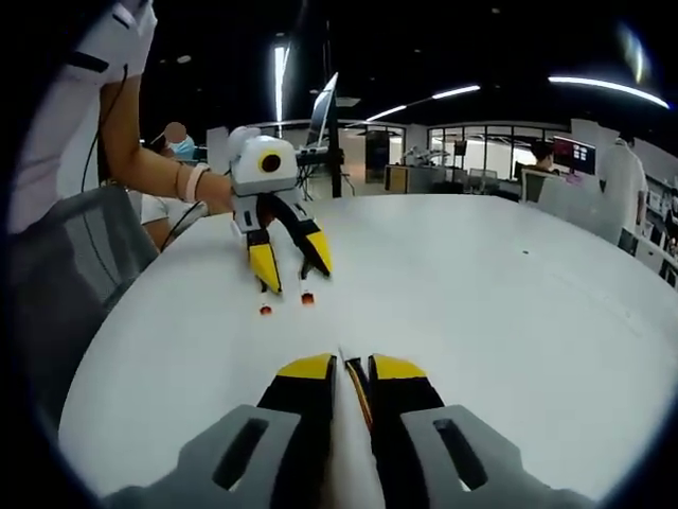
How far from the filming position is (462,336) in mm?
146

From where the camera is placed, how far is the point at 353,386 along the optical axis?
0.381 feet

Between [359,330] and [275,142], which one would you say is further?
[275,142]

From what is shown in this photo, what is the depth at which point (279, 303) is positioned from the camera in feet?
0.64

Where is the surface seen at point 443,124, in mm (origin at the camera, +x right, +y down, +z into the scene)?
(2880, -3925, 5256)

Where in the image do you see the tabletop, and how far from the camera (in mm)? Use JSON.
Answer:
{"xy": [509, 297], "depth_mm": 185}

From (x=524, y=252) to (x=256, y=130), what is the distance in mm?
443

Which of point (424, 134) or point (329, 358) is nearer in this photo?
point (329, 358)

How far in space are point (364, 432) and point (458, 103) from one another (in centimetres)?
627.5

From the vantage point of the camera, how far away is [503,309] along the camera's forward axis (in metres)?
0.17

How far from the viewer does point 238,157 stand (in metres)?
0.22

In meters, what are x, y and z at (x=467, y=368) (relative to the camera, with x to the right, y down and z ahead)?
(0.081, 0.074, 0.119)

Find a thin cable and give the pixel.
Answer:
[360,395]

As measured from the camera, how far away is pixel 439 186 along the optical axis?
185.63 inches

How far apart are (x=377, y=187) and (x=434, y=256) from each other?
5366 mm

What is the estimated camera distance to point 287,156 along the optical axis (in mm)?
228

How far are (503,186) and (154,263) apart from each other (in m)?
5.08

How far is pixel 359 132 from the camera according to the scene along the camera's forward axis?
5376 millimetres

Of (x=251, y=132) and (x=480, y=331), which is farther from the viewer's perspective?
(x=251, y=132)
